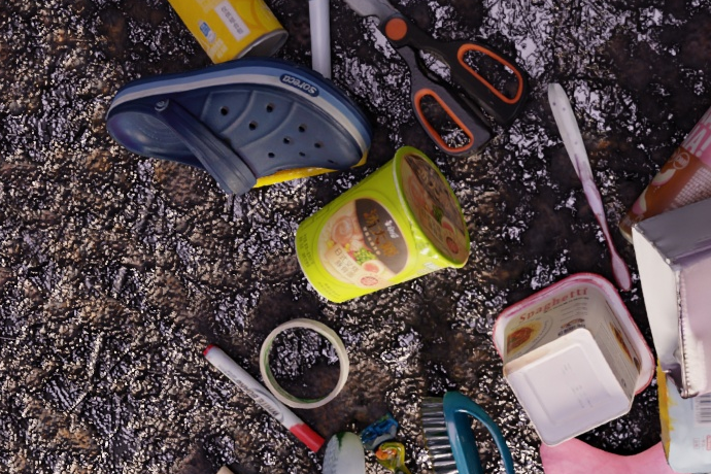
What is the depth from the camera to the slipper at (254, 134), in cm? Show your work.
Opposite edges: (124, 148), (352, 102)
True size parallel to the image plane ≈ 19.8 cm
Apparent size = √((352 − 124)² + (148 − 102)²) = 233 px
Focal length ≈ 950 px
Depth = focal length × true size ÷ apparent size = 950 × 19.8 ÷ 233 = 80.7 cm
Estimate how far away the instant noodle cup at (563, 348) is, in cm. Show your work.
Opposite edges: (539, 291), (607, 422)
True size parallel to the image plane ≈ 12.2 cm
Apparent size = √((607 − 539)² + (422 − 291)²) = 148 px
Depth = focal length × true size ÷ apparent size = 950 × 12.2 ÷ 148 = 78.3 cm
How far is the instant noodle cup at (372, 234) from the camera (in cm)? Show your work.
Opposite edges: (295, 249), (458, 201)
True size parallel to the image plane ≈ 14.6 cm
Apparent size = √((458 − 295)² + (249 − 201)²) = 170 px
Depth = focal length × true size ÷ apparent size = 950 × 14.6 ÷ 170 = 81.6 cm
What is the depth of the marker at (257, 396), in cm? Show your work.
Opposite edges: (205, 347), (321, 447)
True size parallel to the image plane ≈ 14.7 cm
Apparent size = √((321 − 205)² + (447 − 347)²) = 153 px
Depth = focal length × true size ÷ apparent size = 950 × 14.7 ÷ 153 = 91.3 cm
